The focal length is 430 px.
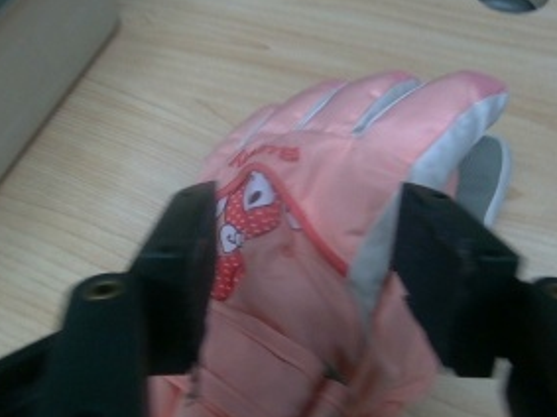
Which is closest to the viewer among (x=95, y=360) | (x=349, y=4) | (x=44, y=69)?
(x=95, y=360)

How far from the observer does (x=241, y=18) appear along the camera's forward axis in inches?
11.84

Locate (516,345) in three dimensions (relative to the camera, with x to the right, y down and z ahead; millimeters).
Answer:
(39, 22, 71)

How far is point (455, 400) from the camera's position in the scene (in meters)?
0.180

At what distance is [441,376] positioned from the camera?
184 millimetres

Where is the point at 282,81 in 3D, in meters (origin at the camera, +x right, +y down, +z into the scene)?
(0.002, -0.080, 0.269)

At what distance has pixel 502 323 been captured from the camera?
2.95 inches

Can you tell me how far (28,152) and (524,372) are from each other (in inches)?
10.74

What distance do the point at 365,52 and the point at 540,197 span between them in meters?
0.135

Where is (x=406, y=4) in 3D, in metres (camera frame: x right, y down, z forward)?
(0.089, -0.142, 0.296)

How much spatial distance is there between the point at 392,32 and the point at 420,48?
0.074ft

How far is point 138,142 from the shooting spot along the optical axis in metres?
0.253

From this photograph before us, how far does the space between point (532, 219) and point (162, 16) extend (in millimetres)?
272

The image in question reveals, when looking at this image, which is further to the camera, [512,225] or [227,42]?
[227,42]

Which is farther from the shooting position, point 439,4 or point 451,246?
point 439,4

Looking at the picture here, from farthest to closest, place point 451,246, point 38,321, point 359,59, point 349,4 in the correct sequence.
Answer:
point 349,4
point 359,59
point 38,321
point 451,246

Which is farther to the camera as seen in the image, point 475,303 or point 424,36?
point 424,36

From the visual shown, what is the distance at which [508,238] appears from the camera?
21.2cm

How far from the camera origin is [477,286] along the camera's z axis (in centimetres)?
7.2

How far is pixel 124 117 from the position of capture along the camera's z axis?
26.3 cm

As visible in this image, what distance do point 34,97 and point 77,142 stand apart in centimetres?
3.5

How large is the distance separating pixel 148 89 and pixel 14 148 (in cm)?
8.7

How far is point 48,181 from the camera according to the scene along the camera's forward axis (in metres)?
0.243
